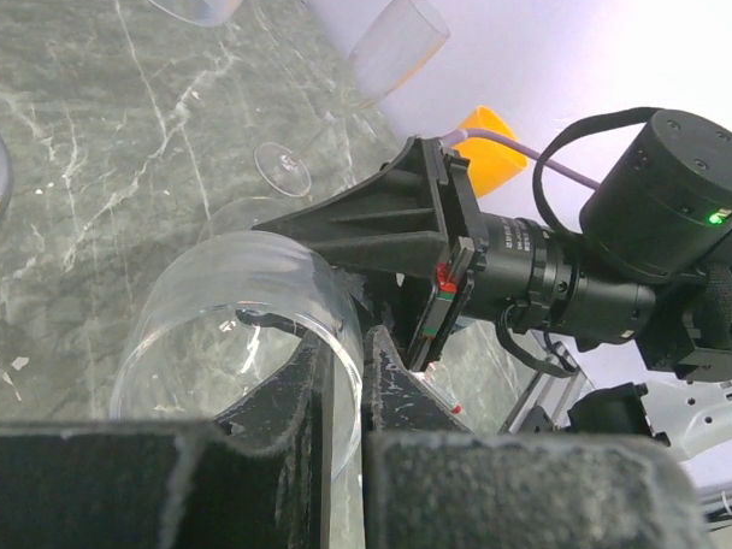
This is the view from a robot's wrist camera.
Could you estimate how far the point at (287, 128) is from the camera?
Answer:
Approximately 58.4 cm.
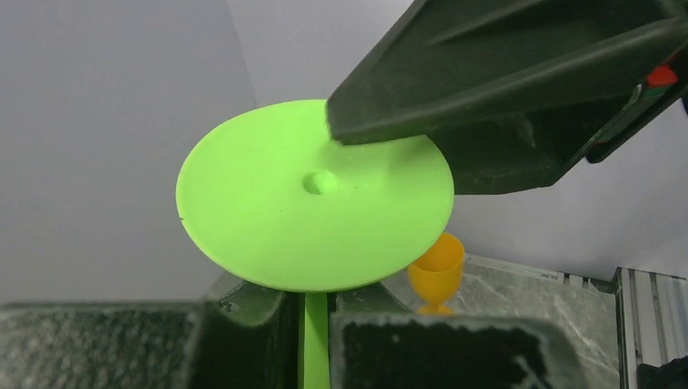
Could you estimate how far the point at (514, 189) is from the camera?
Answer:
Approximately 14.4 cm.
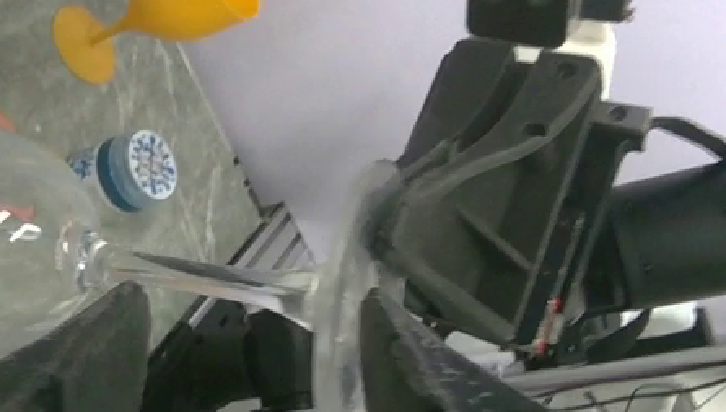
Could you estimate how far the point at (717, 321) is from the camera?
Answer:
Approximately 80.8 cm.
